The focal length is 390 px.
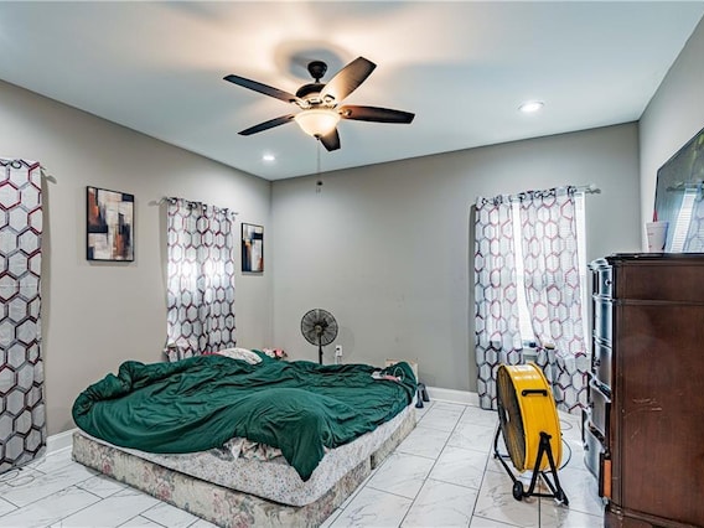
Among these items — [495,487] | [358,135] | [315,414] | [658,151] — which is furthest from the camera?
[358,135]

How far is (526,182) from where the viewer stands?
3.89 metres

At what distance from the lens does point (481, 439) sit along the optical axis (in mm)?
3167

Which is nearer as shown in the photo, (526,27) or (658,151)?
(526,27)

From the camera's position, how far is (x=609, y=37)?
2254 millimetres

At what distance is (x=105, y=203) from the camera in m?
3.19

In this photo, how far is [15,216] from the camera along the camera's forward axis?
8.38 ft

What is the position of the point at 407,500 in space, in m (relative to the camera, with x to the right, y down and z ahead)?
(0.31, 1.36, 2.29)

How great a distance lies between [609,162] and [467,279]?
5.22 ft

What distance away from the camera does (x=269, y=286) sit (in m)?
5.17

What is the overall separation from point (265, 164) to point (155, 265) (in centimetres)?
170

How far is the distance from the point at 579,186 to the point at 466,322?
1.63m

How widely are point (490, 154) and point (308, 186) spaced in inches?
86.4

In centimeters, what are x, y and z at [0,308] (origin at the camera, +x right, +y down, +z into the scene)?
(-229, 29, 246)

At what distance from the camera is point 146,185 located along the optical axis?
3569mm

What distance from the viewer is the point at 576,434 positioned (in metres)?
3.23

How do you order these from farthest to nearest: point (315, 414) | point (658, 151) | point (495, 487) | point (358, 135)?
point (358, 135), point (658, 151), point (495, 487), point (315, 414)

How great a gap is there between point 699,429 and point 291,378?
2.57 meters

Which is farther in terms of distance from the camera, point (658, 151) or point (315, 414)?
point (658, 151)

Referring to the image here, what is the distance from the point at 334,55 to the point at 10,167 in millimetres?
2268

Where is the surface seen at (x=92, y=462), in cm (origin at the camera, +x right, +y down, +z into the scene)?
(-175, 134, 258)

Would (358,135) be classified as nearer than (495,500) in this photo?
No

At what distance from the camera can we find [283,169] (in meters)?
4.74
